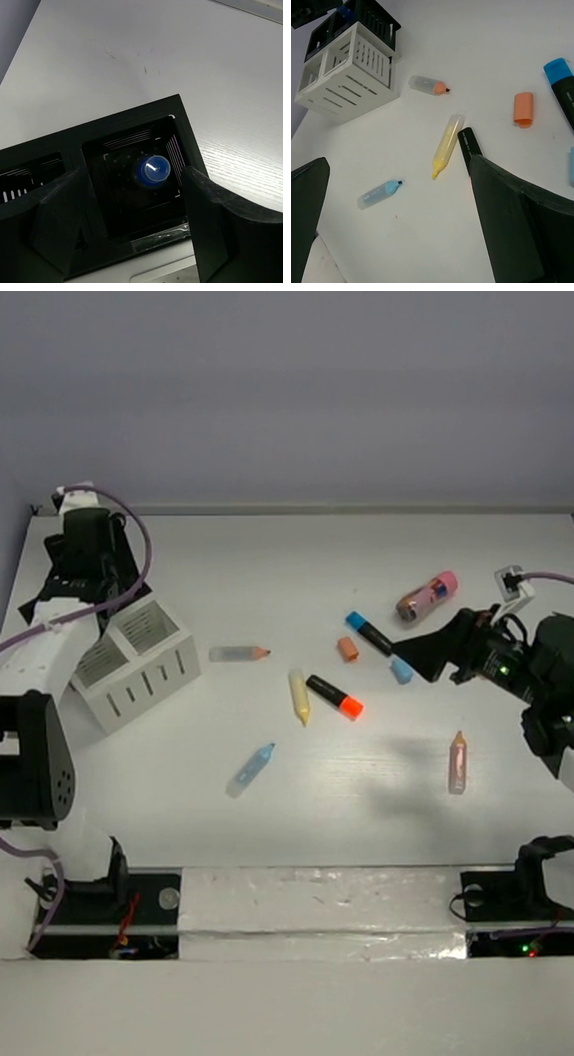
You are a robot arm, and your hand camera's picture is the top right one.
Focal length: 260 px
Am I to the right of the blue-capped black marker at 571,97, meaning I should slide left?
no
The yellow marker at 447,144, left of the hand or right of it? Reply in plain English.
I'd say right.
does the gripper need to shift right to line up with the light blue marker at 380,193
no
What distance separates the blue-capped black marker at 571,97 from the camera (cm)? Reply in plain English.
About 29.6 cm from the camera.
